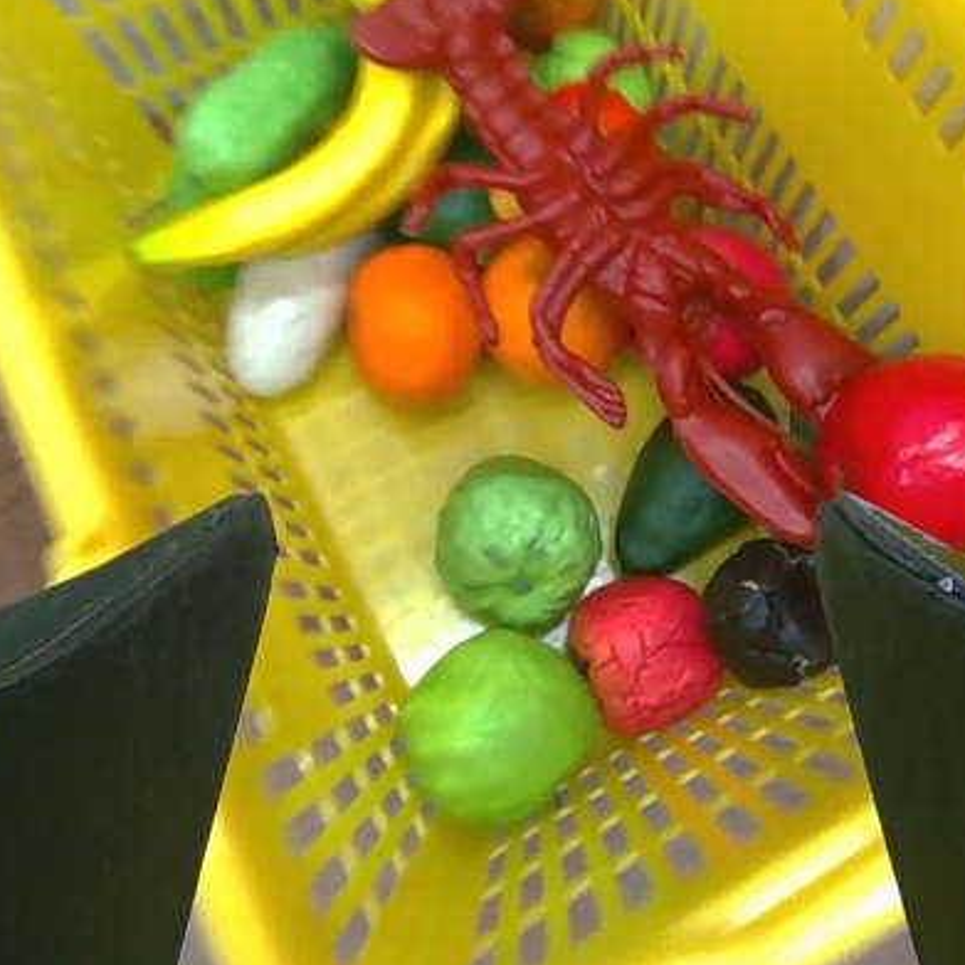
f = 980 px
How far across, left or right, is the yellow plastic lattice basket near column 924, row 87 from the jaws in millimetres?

131 millimeters right

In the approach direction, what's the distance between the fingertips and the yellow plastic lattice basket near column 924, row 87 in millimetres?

215 millimeters

